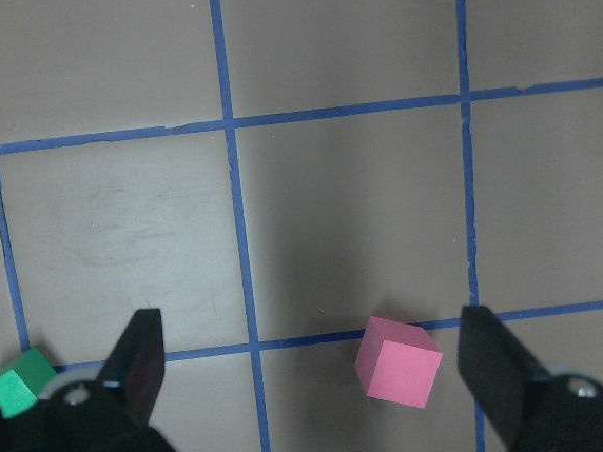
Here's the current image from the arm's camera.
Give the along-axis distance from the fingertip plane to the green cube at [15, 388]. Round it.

27 cm forward.

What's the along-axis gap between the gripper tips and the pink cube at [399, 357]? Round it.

29 cm.

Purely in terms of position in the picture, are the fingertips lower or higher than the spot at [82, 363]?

The fingertips are higher in the picture.

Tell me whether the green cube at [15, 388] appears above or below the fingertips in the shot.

The green cube at [15, 388] appears below the fingertips in the shot.

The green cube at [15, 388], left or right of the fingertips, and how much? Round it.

Around 27 cm left.

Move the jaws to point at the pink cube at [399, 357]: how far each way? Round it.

Go 10 cm right and 18 cm down.

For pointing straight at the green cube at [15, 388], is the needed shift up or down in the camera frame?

Down from the camera's view.

